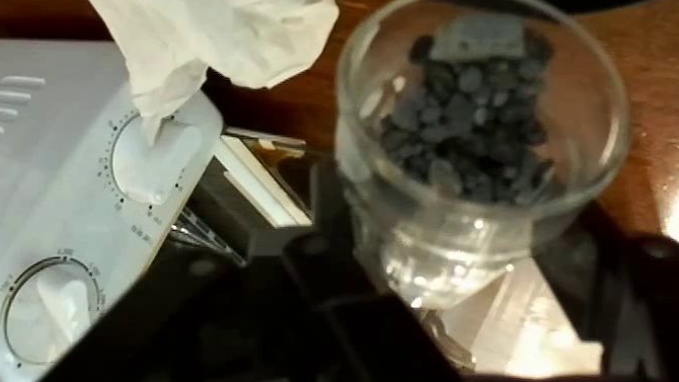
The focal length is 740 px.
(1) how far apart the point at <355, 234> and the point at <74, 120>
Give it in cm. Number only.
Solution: 18.5
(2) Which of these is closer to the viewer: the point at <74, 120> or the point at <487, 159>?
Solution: point at <487, 159>
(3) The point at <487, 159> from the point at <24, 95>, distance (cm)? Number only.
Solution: 23.9
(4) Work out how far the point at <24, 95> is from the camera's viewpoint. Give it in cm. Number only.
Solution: 31.7
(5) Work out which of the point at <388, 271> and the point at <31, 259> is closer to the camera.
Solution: point at <388, 271>
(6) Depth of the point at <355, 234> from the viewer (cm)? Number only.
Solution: 14.4
